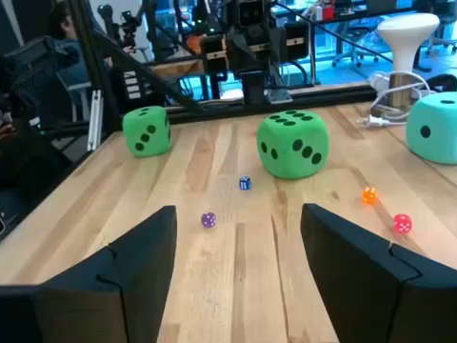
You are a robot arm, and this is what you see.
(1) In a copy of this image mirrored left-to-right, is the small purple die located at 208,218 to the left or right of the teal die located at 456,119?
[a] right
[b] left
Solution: [a]
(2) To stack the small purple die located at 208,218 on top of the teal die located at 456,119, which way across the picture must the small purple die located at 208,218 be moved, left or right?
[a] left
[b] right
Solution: [b]
